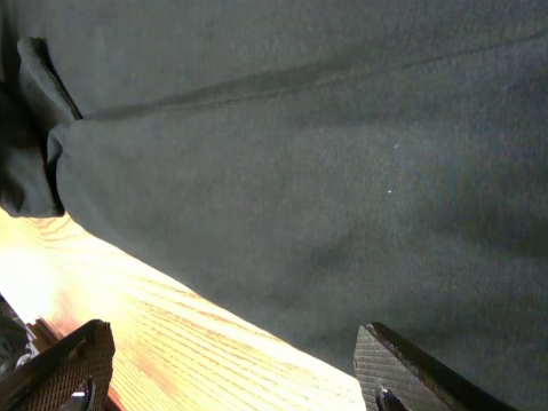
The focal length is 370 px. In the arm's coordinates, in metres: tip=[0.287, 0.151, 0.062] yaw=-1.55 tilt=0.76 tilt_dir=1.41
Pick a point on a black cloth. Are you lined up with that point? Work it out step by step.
Black cloth: at (332, 153)
Going straight down, the gripper lands at: (363, 251)
Offset right in the image ≈ -0.017 m
Offset up in the image ≈ 0.037 m
Image right, in the arm's axes = (cos(yaw), sin(yaw)) = (cos(-1.55), sin(-1.55)) = (0.021, -1.000)
Image up, in the arm's axes = (-sin(yaw), cos(yaw)) = (1.000, 0.021)
Move = offset right · image right + offset up · image up = -0.017 · (0.021, -1.000) + 0.037 · (1.000, 0.021) = (0.037, 0.018) m
Target = tip + move = (0.287, 0.151) + (0.037, 0.018) = (0.324, 0.169) m
Length of the move = √(0.037² + 0.018²) = 0.041 m
Lined up (within 0.02 m)? 0.041 ≥ 0.02, so no
